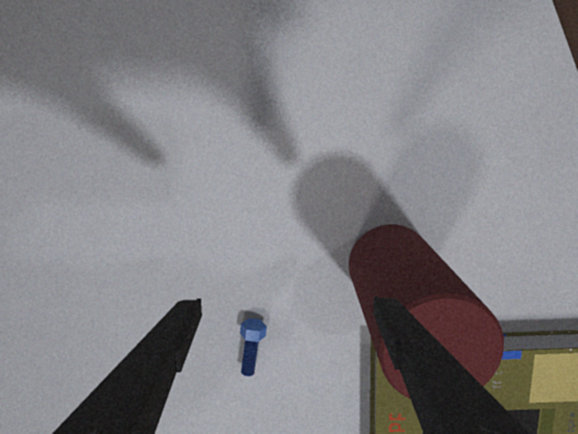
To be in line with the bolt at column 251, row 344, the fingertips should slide 15 millimeters to the left.
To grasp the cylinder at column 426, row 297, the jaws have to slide right.
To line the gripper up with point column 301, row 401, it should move 6 millimeters to the right and 80 millimeters down.
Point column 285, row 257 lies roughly 67 millimeters from the fingertips.
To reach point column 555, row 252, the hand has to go right.
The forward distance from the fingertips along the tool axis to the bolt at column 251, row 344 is 59 millimeters.
